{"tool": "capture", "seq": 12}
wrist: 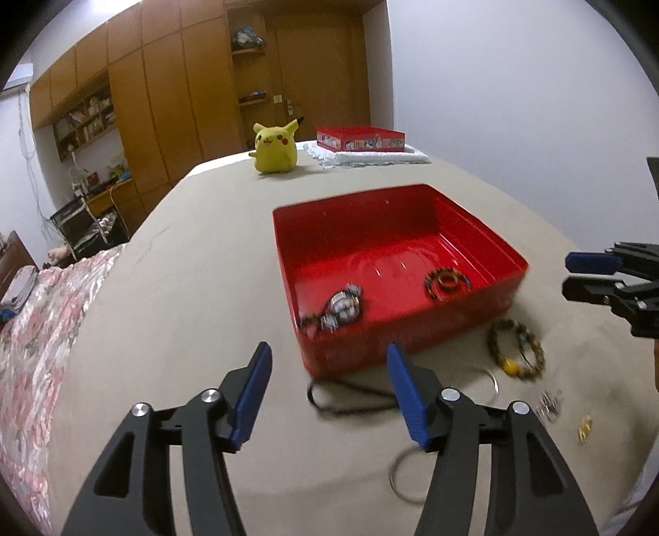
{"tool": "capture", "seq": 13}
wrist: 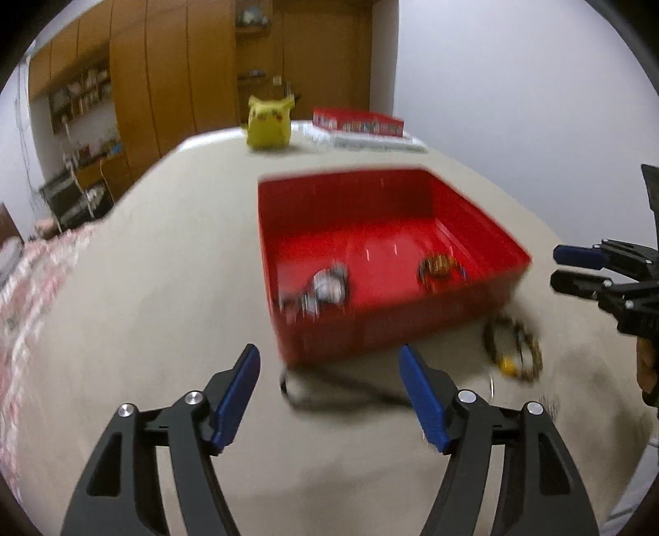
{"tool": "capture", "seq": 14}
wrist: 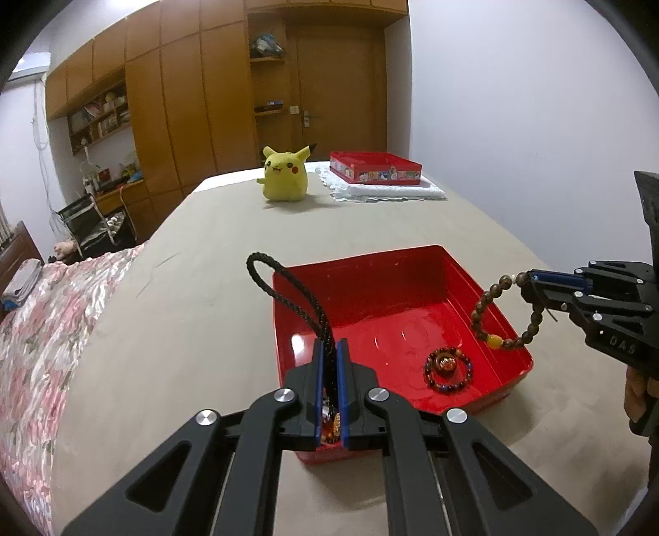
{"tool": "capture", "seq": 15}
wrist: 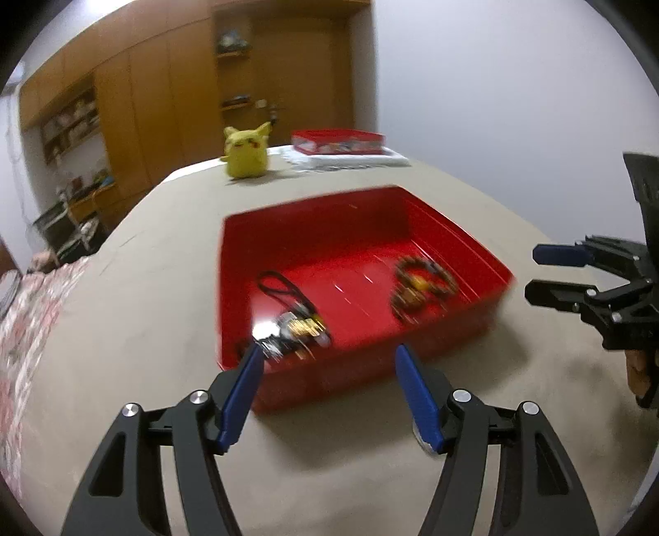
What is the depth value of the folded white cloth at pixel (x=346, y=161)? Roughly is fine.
65 cm

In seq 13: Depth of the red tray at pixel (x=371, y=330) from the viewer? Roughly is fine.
17 cm

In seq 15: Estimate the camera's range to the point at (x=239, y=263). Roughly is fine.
30 cm

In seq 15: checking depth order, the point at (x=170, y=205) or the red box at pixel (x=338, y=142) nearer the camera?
the point at (x=170, y=205)

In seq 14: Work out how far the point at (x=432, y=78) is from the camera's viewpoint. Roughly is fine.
131 cm

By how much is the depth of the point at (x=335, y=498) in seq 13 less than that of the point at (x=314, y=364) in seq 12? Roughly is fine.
8 cm

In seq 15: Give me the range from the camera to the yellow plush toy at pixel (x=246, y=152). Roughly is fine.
58 cm

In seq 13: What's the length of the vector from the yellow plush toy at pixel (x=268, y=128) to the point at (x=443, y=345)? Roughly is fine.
64 cm

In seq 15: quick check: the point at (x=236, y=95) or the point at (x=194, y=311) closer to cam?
the point at (x=194, y=311)

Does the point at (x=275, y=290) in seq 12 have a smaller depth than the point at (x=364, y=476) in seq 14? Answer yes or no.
no

